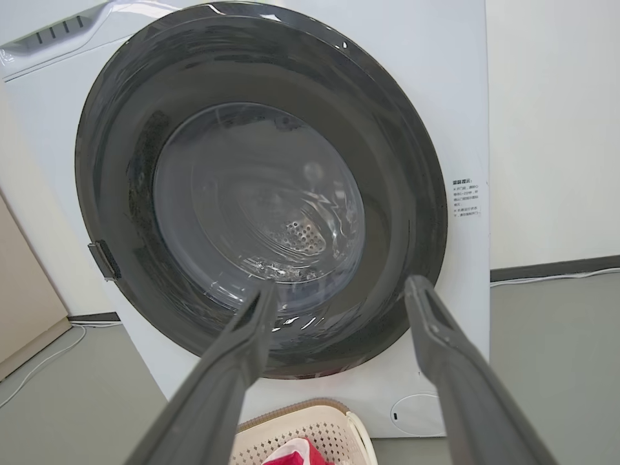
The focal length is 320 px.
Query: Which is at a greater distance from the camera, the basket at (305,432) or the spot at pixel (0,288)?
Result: The spot at pixel (0,288).
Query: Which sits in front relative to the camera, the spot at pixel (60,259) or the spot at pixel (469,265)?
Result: The spot at pixel (469,265).
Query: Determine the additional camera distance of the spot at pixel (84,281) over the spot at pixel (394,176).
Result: 87.8cm.
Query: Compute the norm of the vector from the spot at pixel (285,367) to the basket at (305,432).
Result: 14.1cm.
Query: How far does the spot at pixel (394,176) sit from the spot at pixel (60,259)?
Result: 134.3cm.
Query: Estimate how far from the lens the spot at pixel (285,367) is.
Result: 47.0cm.
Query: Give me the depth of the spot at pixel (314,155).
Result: 39.4cm.
